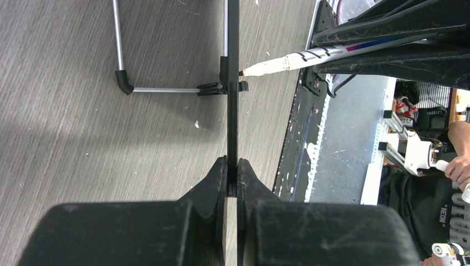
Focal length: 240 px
Operator: How far into the scene is the marker at column 317, row 55, counting from the camera? In meters, please. Leave out the unit.
Robot: 0.147
Operator: In which lateral direction, left or right, does the marker at column 317, row 55 sit relative to the gripper?
Robot: right
